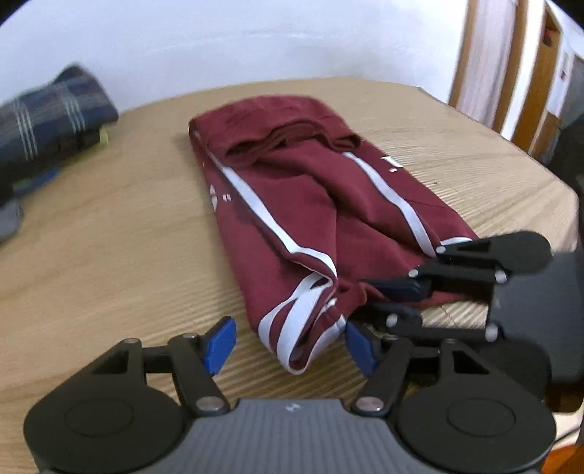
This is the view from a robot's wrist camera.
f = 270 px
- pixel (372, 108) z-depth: 55.4cm
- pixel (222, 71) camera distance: 63.2cm
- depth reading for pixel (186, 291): 21.5cm
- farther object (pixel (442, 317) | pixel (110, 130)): Pixel (110, 130)
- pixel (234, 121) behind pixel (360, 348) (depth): 23.0cm
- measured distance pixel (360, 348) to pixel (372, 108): 60.7cm
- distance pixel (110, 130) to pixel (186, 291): 52.2cm
